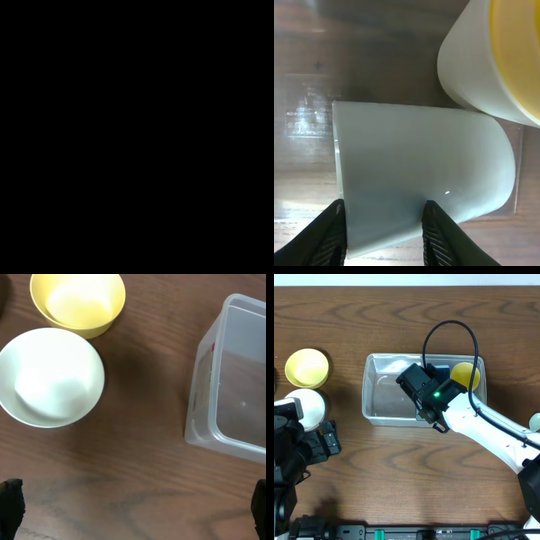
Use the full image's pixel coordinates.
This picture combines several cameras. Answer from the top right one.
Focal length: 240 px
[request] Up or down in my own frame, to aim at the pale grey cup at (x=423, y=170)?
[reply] up
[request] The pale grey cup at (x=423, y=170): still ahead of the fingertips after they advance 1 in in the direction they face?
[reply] No.
